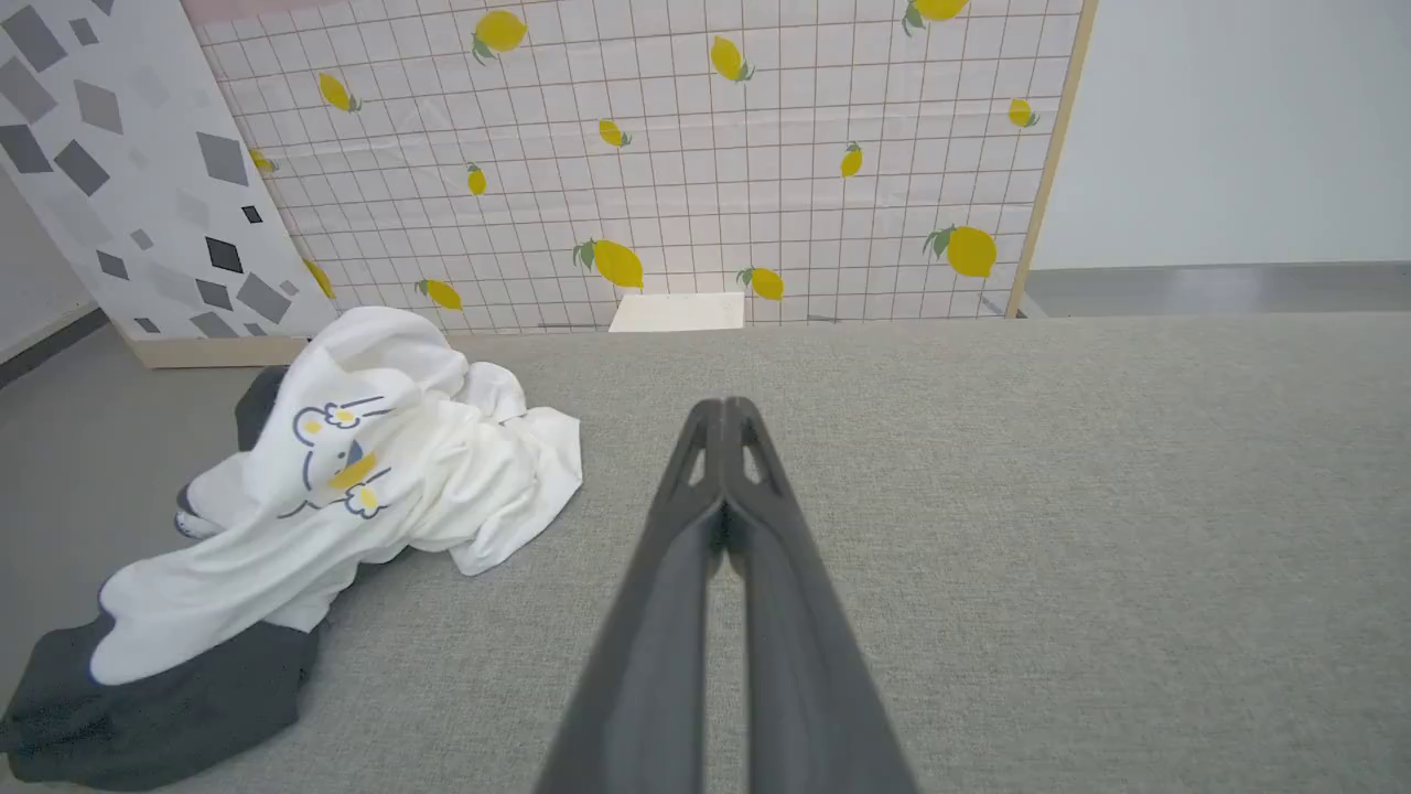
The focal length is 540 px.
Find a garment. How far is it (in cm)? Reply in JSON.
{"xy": [404, 459], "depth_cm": 23.9}
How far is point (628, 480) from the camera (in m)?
0.297
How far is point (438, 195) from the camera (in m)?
0.882
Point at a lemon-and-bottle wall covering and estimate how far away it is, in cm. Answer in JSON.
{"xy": [536, 158], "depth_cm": 83.7}
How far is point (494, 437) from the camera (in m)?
0.267
